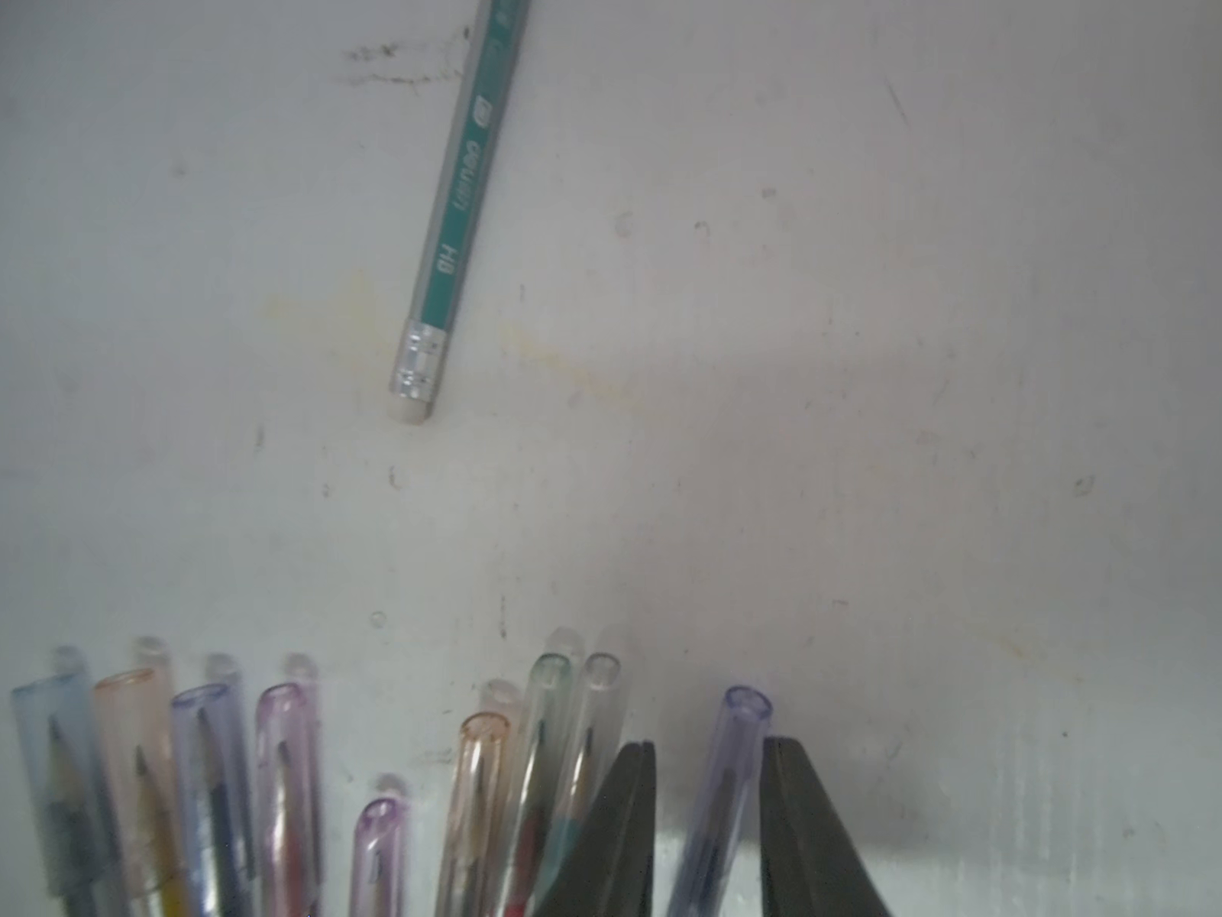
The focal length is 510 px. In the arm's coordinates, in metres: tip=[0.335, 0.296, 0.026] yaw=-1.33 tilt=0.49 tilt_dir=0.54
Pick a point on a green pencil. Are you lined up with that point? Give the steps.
Green pencil: pixel (489, 46)
Going straight down, the gripper lands at: (694, 743)
Offset right in the picture ≈ -0.043 m
Offset up in the picture ≈ 0.135 m
Picture right, in the arm's axes = (cos(yaw), sin(yaw)) = (cos(-1.33), sin(-1.33)) = (0.238, -0.971)
Picture up, in the arm's axes = (-sin(yaw), cos(yaw)) = (0.971, 0.238)
Move = offset right * picture right + offset up * picture up = -0.043 * (0.238, -0.971) + 0.135 * (0.971, 0.238) = (0.121, 0.074) m
Target = tip + move = (0.335, 0.296) + (0.121, 0.074) = (0.456, 0.370) m
Length of the move = sqrt(0.121^2 + 0.074^2) = 0.142 m
Lined up (within 0.02 m)? 0.142 >= 0.02, so no
